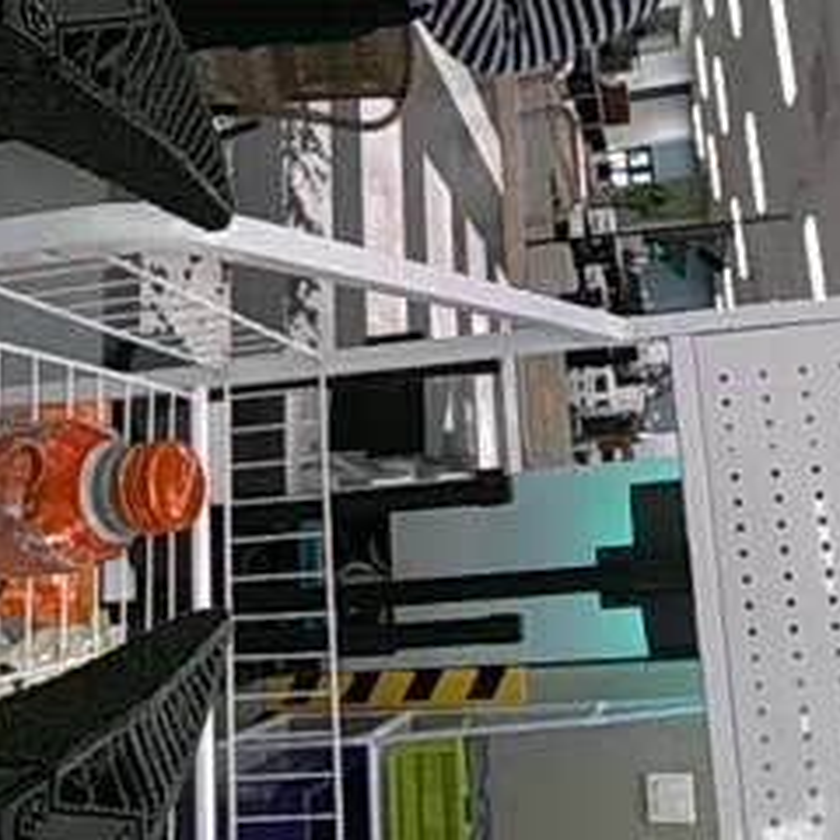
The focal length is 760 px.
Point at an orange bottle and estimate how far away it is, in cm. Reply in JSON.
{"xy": [29, 502], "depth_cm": 29.0}
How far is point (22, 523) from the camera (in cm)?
28.9
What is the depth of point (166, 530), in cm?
30.7
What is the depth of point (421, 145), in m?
4.50
